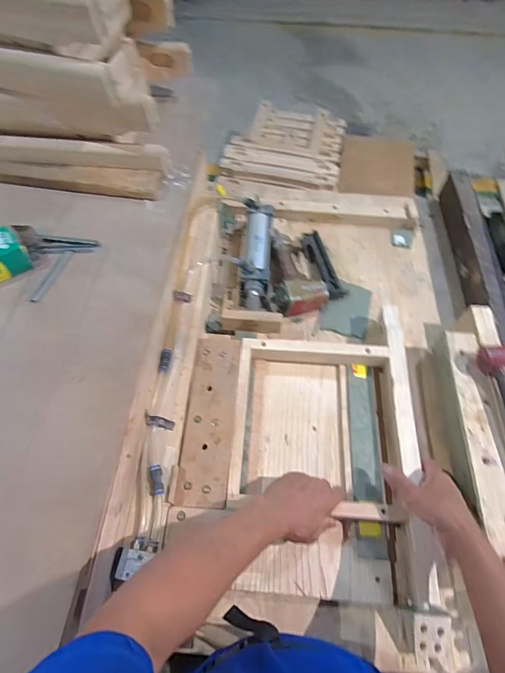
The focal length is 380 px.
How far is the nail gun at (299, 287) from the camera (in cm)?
83.6
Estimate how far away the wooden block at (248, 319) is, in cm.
73.1
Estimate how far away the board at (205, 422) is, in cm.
62.7
